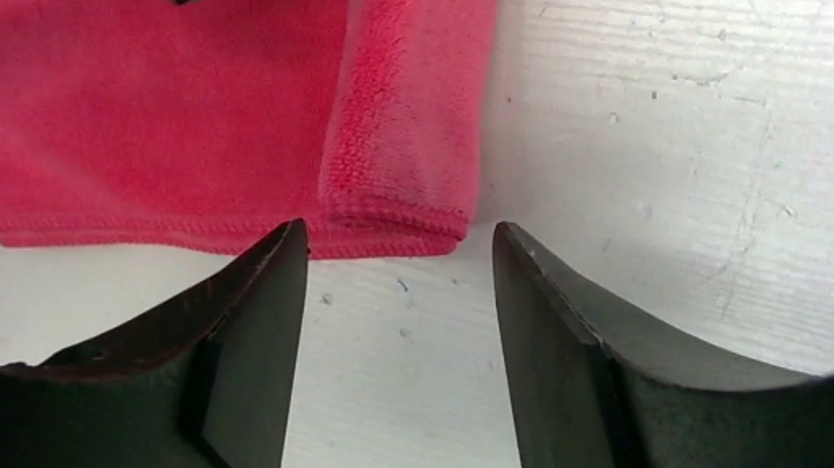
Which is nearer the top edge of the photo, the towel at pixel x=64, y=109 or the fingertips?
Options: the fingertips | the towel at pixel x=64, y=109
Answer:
the towel at pixel x=64, y=109
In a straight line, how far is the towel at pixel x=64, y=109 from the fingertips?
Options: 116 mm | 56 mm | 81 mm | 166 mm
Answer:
166 mm
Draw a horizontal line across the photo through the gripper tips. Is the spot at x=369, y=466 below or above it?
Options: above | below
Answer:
below
